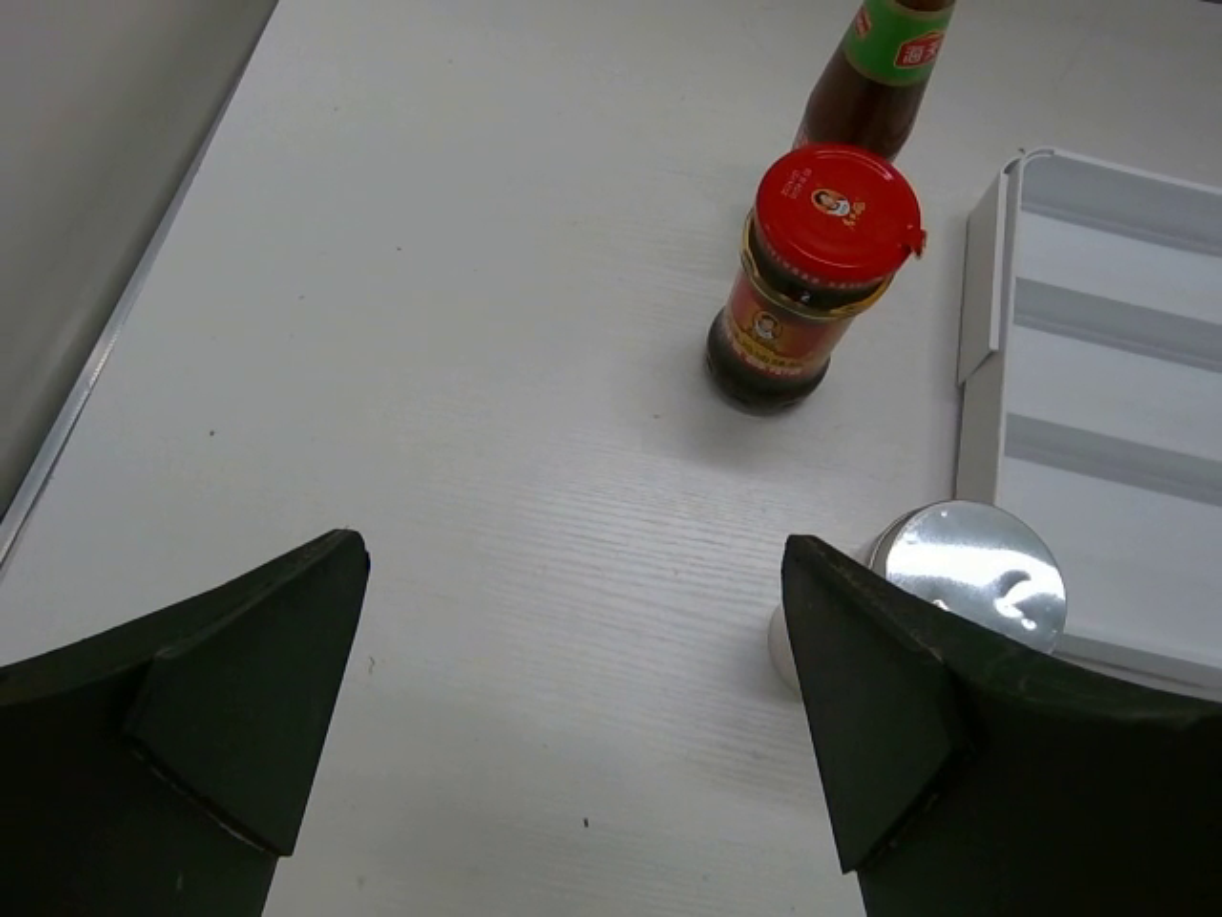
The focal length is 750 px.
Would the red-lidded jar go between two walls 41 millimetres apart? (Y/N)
N
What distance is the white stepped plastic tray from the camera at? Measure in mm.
About 436 millimetres
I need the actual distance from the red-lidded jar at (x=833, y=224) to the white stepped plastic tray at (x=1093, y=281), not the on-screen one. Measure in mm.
About 248 millimetres
